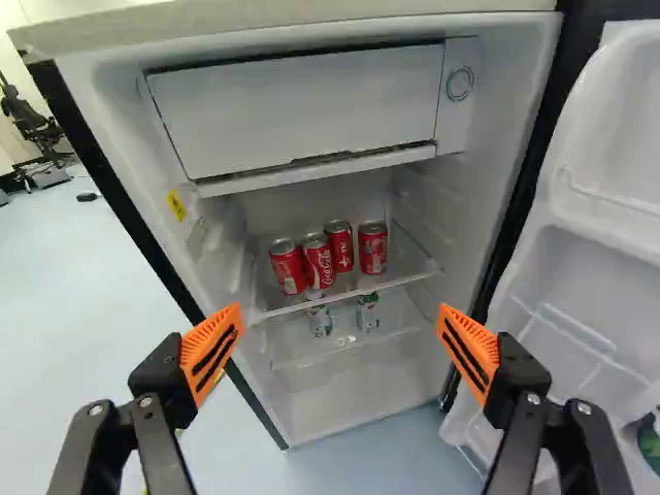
- Between the spot at pixel [149, 157] and the spot at pixel [367, 413], how far is it?
Options: 1307 millimetres | 707 millimetres
- 707 millimetres
- how far away is the spot at pixel [79, 471] from the spot at pixel [139, 112]
Options: 283 millimetres | 455 millimetres
- 283 millimetres
- How far away does the spot at pixel [444, 373] sit from the point where this was shot?
Options: 608 millimetres | 1674 millimetres | 1009 millimetres | 367 millimetres
- 608 millimetres
- What's the depth to the spot at pixel [149, 157]?
Options: 454 millimetres | 240 millimetres
- 240 millimetres
- Estimate how far the spot at pixel [444, 373] lies from the spot at pixel [140, 264] in the physical scene.
Options: 1607 millimetres | 3647 millimetres | 2421 millimetres
- 1607 millimetres
- Is the spot at pixel [140, 264] out past 2000 millimetres from the camera?
Options: Yes | No
- No
- please estimate depth for the spot at pixel [79, 471]
Options: 77 millimetres | 795 millimetres | 366 millimetres | 168 millimetres
- 77 millimetres
